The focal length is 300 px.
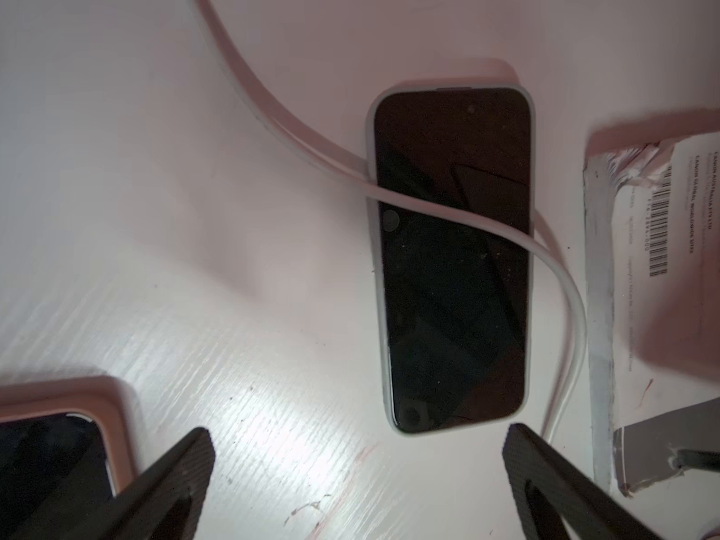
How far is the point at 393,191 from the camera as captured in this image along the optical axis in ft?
0.426

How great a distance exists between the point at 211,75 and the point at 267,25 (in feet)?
0.097

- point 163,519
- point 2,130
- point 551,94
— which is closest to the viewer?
point 163,519

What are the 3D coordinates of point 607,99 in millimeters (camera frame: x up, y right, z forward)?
(78, 121, 148)

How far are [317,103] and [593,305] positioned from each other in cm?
16.8

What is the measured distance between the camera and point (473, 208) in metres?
0.135

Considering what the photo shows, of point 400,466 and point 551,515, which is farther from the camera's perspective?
point 400,466

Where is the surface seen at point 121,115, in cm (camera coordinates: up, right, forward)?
(5.7, -9.4, 11.9)

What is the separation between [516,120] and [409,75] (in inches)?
1.99

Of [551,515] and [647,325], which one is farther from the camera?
[647,325]

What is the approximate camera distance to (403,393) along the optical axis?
146 mm

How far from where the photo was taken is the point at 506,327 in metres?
0.149

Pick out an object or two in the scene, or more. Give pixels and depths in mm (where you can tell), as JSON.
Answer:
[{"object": "cable", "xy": [570, 283]}, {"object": "grey-cased phone", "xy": [451, 261], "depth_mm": 139}]

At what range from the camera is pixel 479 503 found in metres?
0.175

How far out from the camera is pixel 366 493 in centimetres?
16.2

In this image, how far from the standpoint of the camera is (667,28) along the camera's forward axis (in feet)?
0.481

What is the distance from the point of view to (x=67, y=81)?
0.375 feet

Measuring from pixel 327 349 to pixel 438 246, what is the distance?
0.069 m
